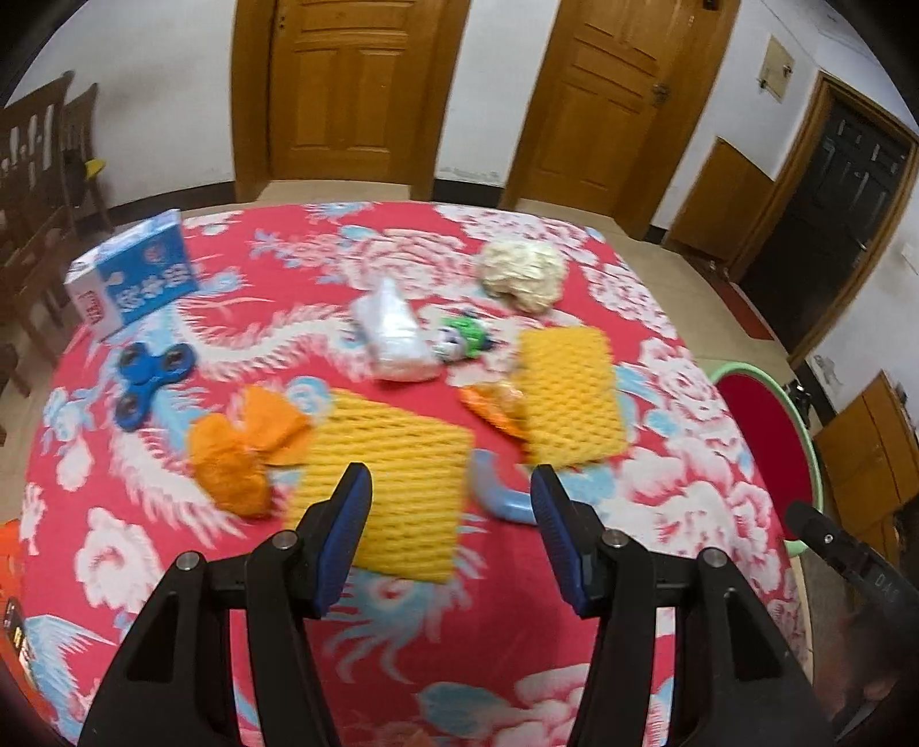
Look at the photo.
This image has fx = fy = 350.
[request] i need the depth for the red floral cloth @ (483,657)
In inches, please. Round it.
[reply] 5 inches
[request] Does the white tissue wad @ (400,351) measure wider than 2 inches across?
[reply] no
